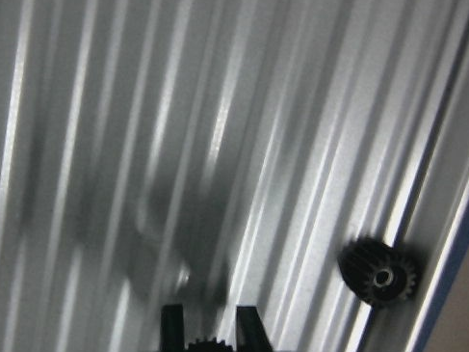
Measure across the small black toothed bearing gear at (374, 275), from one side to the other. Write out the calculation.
Actual size ≈ 2.0 cm
Opposite edges: (362, 299), (389, 248)
Size in pixels = √((389 - 362)² + (299 - 248)²) = 58 px
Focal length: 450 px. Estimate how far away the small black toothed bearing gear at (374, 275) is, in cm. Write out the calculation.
Depth = focal length × actual size / size in pixels = 450 × 2.0 / 58 = 15.5 cm
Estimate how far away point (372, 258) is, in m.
0.156
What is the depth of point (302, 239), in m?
0.164
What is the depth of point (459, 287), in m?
0.170
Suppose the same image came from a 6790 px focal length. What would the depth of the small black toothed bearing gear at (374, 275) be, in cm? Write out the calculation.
Depth = focal length × actual size / size in pixels = 6790 × 2.0 / 58 = 234.1 cm
